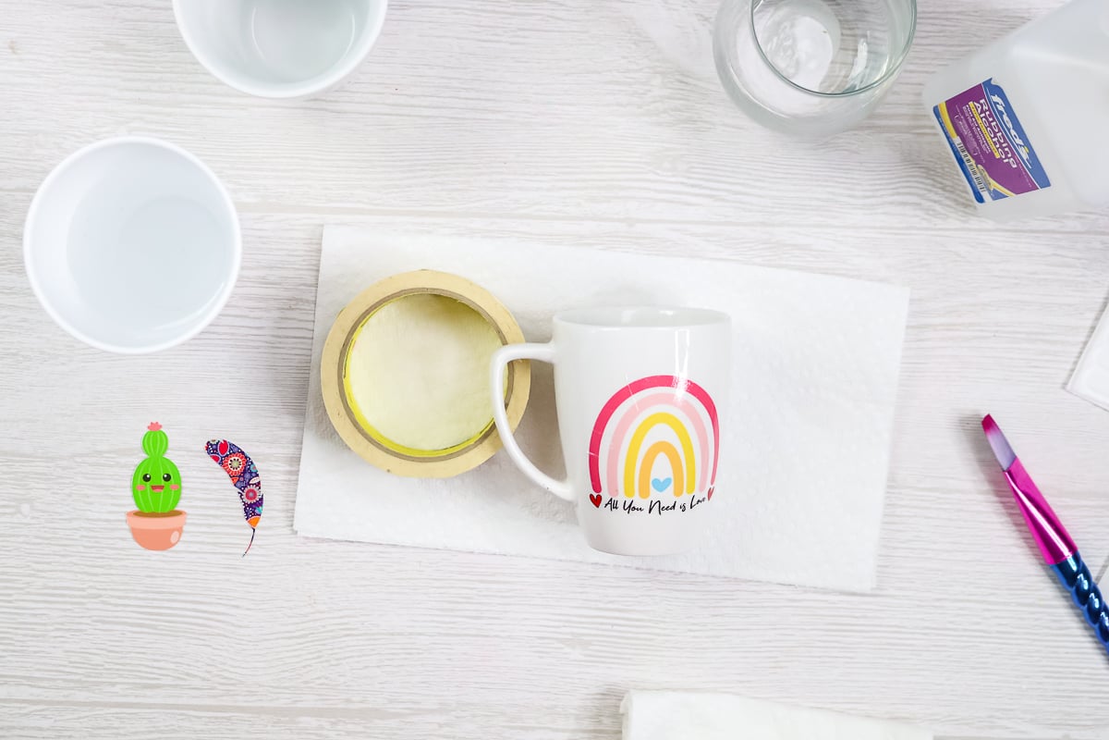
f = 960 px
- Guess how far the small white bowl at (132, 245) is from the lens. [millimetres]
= 437
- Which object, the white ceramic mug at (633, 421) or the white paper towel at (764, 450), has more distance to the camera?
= white paper towel
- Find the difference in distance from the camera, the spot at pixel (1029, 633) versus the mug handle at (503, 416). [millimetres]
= 73
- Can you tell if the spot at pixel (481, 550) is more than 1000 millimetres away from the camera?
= No
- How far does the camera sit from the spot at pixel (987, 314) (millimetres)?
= 498
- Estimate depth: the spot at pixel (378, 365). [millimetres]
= 467
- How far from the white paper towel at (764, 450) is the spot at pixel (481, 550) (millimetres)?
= 153
